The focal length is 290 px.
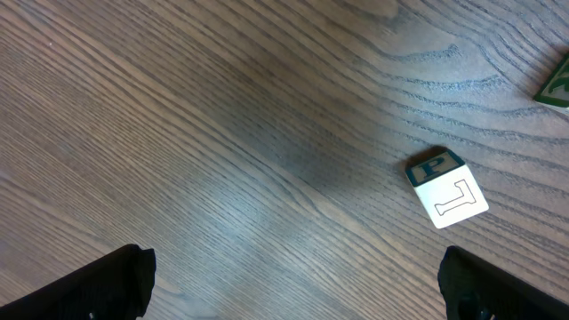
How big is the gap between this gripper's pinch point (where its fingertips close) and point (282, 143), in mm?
114

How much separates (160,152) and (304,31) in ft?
0.452

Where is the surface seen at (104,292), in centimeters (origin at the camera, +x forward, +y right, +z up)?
(7.4, -4.7, -3.4)

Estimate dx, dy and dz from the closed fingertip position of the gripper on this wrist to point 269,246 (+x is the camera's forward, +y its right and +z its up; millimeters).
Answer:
(135, -12, -35)

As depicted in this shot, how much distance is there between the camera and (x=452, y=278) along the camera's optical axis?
8.6cm

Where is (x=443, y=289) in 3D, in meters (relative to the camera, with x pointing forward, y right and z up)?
(0.092, 0.050, -0.041)

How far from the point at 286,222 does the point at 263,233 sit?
22mm

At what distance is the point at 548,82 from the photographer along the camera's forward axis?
0.155 meters

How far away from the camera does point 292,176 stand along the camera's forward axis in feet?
0.677

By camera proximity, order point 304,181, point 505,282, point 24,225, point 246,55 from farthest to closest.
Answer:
point 24,225 > point 304,181 > point 246,55 > point 505,282

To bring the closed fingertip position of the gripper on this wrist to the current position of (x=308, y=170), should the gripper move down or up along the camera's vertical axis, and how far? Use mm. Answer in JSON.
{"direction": "up", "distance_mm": 27}

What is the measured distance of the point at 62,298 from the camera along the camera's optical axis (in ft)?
0.203

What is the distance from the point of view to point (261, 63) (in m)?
0.185

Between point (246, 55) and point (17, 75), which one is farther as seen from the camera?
point (17, 75)

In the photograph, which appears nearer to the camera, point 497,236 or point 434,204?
point 434,204

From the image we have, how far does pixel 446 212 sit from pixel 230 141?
0.144m

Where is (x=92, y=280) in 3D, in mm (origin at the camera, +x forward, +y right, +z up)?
(70, -47, -29)

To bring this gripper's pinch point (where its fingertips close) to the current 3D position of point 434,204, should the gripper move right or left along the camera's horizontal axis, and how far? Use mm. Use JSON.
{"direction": "right", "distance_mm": 85}

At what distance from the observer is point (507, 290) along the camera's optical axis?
0.216 ft

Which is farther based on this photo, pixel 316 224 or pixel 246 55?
pixel 316 224

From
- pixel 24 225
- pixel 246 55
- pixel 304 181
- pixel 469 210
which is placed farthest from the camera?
pixel 24 225

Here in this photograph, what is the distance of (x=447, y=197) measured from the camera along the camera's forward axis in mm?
159

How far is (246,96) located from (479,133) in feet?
0.484

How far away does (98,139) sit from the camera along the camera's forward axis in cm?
22.9

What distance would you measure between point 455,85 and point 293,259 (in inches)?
6.50

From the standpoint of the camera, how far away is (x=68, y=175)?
0.813 ft

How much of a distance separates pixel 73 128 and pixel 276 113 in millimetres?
169
